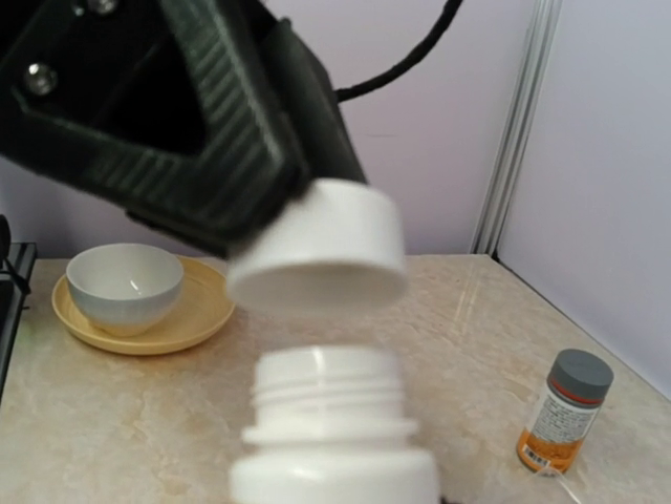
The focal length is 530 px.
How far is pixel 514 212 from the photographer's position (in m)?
0.906

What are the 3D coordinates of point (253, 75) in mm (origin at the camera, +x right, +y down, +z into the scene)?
(-12, -27, 78)

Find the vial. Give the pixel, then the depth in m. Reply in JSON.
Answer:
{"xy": [333, 421], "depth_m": 0.071}

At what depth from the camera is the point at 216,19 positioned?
0.082 m

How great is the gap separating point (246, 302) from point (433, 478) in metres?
0.039

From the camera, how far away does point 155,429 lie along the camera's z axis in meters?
0.422

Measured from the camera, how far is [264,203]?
0.232ft

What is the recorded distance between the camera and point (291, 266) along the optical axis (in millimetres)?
71

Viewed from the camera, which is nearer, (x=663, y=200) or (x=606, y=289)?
(x=663, y=200)

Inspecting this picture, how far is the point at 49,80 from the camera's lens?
9.6 cm

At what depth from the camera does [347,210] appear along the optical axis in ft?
0.238

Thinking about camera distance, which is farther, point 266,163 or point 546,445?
point 546,445

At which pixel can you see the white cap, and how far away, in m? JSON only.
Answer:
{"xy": [318, 249], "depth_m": 0.070}

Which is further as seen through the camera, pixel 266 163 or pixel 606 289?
pixel 606 289

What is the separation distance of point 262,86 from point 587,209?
0.777 m

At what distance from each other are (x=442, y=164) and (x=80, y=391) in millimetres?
641

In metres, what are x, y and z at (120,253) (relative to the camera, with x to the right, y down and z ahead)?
(-0.227, 0.001, 0.556)

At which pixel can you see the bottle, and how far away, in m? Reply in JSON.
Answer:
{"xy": [567, 410], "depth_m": 0.408}

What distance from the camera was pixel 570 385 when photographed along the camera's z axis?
40.3 cm

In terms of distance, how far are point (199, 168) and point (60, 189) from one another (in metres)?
0.674
